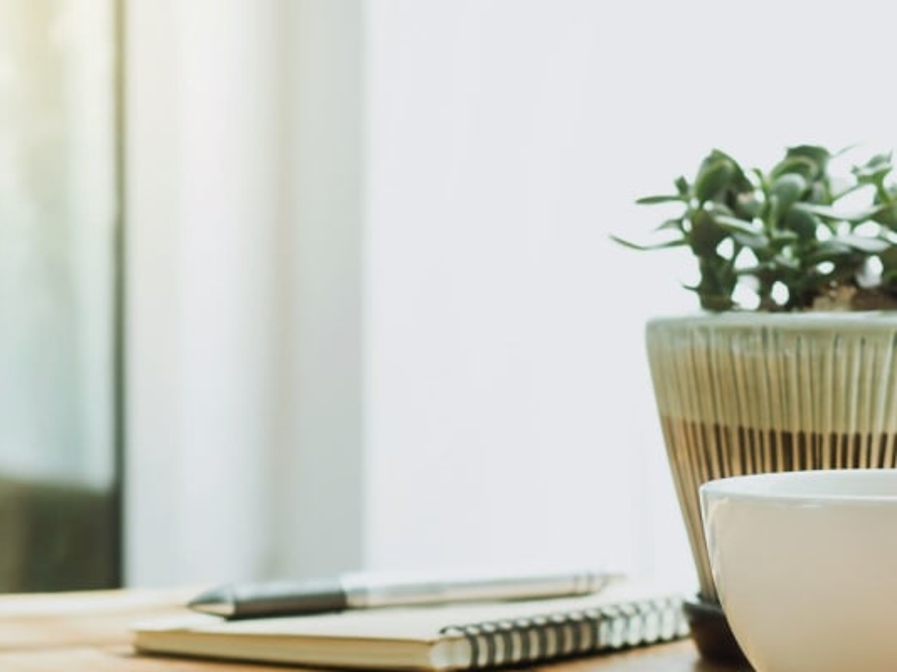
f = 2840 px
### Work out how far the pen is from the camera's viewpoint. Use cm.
Roughly 85.9 cm

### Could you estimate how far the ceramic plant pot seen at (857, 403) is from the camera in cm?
Roughly 76.9 cm

